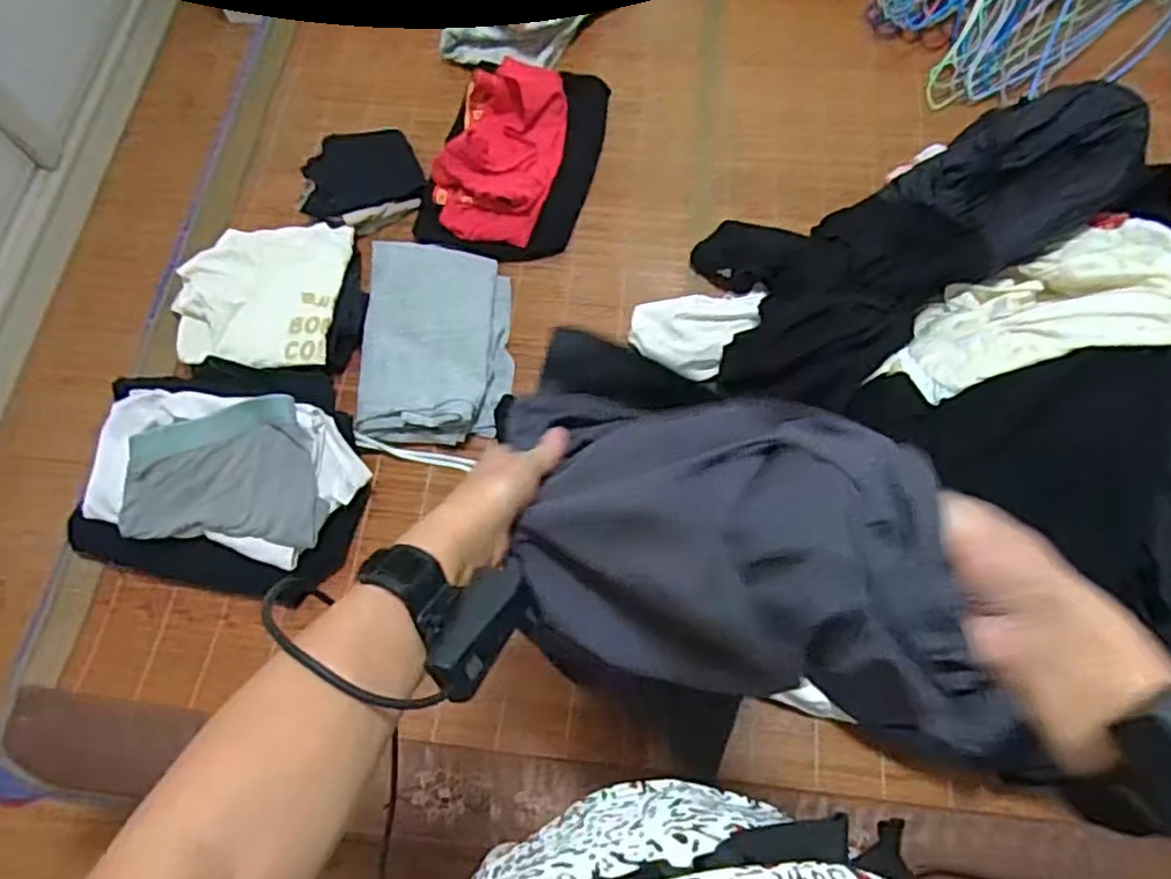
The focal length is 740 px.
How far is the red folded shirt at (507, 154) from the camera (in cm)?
104.2
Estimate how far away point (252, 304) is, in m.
0.97
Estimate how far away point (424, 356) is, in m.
0.96
